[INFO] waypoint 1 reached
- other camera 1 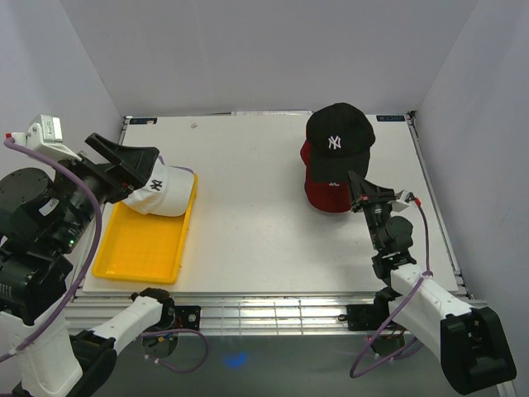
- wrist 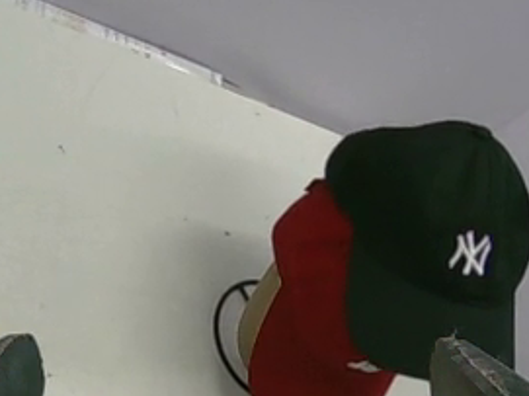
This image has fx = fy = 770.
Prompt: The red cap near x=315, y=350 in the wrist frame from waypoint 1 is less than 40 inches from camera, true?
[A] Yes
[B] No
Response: [A]

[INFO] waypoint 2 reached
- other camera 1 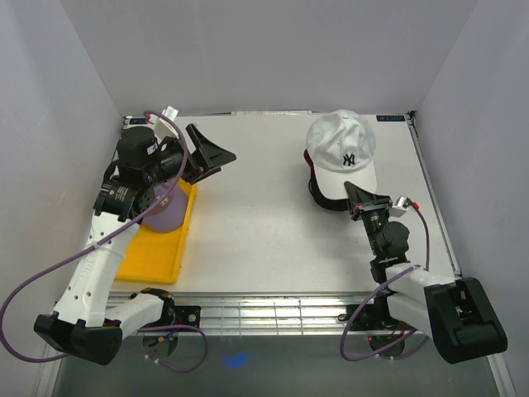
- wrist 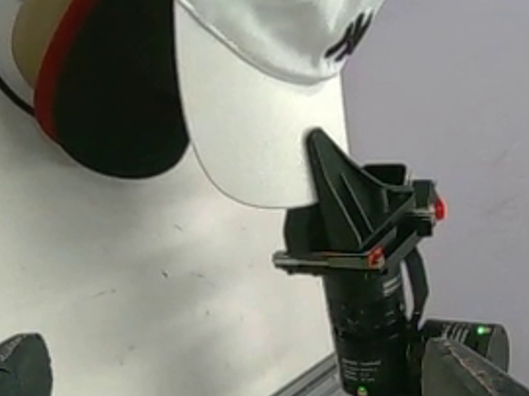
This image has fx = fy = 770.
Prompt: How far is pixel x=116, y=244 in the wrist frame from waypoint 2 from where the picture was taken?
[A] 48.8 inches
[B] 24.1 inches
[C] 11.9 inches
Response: [B]

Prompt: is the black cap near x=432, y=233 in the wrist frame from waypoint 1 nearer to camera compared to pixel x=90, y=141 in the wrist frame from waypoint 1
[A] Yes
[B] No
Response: [A]

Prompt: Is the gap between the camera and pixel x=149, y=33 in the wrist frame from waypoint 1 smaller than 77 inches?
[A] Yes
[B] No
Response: [A]

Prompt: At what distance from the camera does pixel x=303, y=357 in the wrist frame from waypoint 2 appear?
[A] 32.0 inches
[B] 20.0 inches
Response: [A]

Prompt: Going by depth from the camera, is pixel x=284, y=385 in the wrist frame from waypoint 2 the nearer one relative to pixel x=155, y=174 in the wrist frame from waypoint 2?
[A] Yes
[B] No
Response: [B]

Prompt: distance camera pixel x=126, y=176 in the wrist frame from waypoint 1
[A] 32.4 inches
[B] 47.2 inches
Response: [A]

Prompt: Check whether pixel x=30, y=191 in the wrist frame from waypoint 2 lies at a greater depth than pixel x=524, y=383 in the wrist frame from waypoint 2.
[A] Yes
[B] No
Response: [B]

